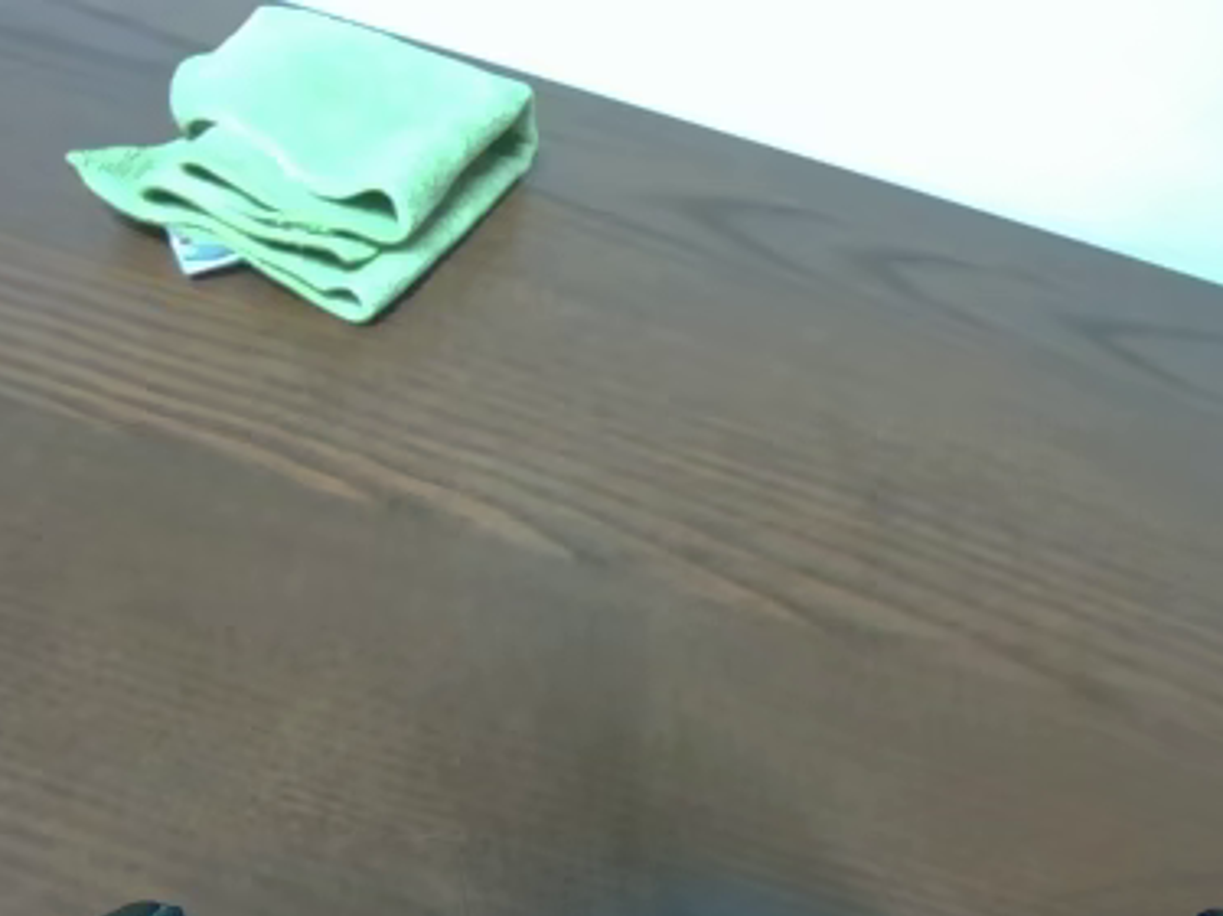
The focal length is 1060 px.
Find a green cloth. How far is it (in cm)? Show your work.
Location: (353, 148)
Endpoints: (173, 79), (477, 221)
Span in the image = √((477 - 173)² + (221 - 79)²) = 336 px
True span ≈ 12.5 cm
Distance from the camera = focal length · true span / span in the image = 1060 · 12.5 / 336 = 39.4 cm
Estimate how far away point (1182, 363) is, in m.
0.506
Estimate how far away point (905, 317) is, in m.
0.471
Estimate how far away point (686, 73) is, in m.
0.567
